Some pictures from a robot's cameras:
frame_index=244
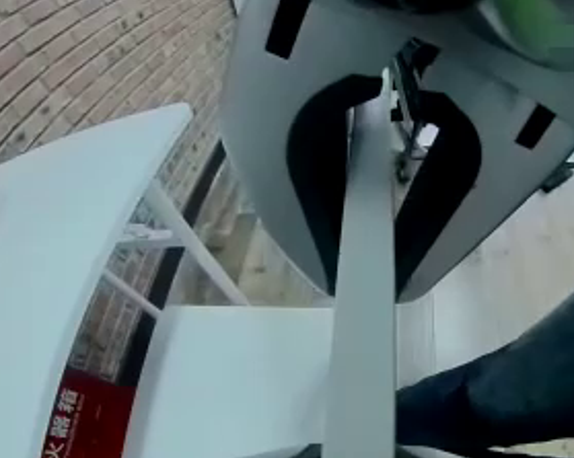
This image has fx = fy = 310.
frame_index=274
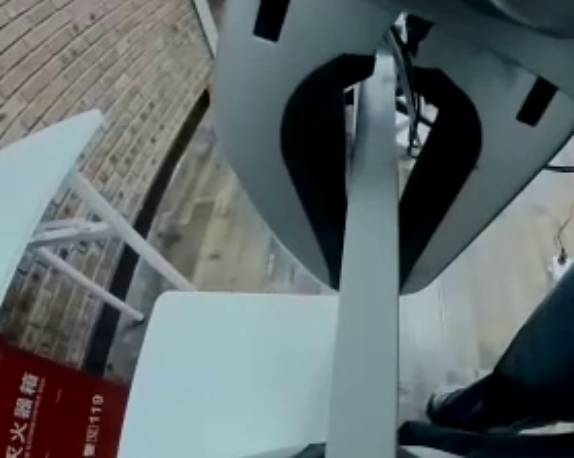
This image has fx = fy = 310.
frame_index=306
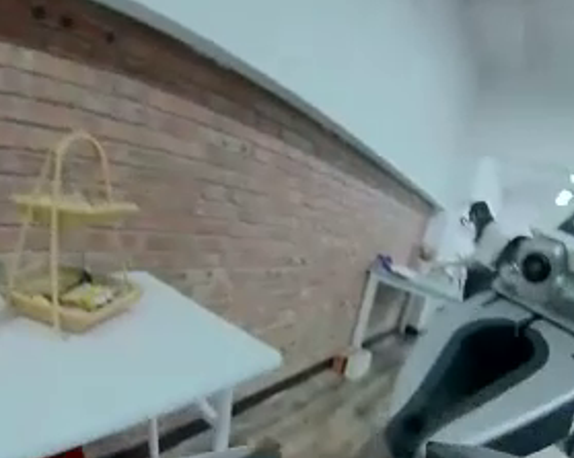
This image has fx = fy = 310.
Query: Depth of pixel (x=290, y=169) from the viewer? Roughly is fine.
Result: 138 cm.
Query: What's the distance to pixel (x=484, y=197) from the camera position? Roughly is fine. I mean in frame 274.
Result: 8 cm.
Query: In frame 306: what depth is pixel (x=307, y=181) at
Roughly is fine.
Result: 148 cm.
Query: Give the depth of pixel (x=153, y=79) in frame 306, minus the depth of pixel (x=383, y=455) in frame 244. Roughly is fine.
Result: 82 cm.
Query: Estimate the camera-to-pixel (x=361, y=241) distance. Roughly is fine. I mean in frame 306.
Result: 201 cm.
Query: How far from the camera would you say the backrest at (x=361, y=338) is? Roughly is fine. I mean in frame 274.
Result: 8 cm.
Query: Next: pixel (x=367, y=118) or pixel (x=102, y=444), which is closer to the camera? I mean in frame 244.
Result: Pixel (x=367, y=118).
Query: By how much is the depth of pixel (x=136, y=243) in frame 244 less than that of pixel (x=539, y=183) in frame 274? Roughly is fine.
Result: 44 cm.
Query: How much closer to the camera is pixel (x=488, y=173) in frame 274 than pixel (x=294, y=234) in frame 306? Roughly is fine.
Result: 142 cm.
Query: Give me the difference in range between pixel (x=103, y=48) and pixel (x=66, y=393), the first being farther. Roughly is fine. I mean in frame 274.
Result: 46 cm.
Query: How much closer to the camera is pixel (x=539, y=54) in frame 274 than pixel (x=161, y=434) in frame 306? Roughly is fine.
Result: 102 cm.
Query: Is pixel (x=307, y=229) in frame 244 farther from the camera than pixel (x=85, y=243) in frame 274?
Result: No.
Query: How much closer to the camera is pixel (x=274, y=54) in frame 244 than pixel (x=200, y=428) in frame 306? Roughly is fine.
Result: 114 cm.
